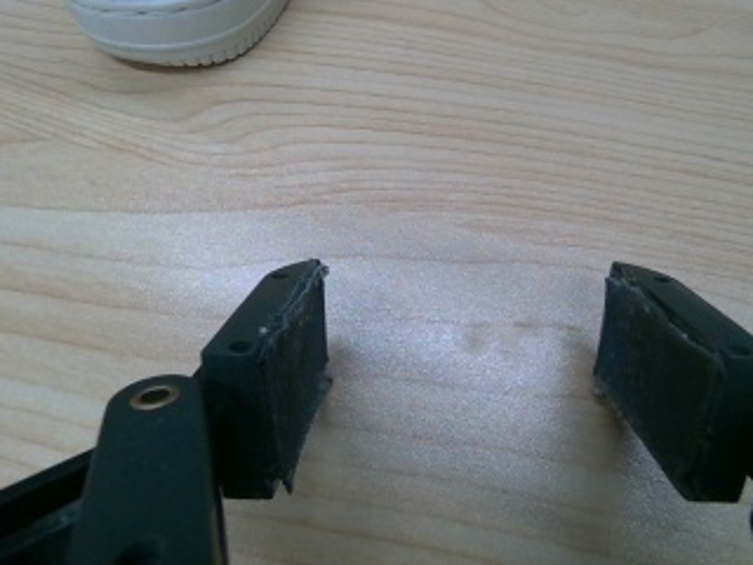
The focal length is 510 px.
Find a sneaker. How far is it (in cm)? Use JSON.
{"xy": [158, 31], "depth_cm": 13.7}
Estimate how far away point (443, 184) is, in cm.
13.1
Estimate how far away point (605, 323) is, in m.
0.092
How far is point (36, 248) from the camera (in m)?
0.120
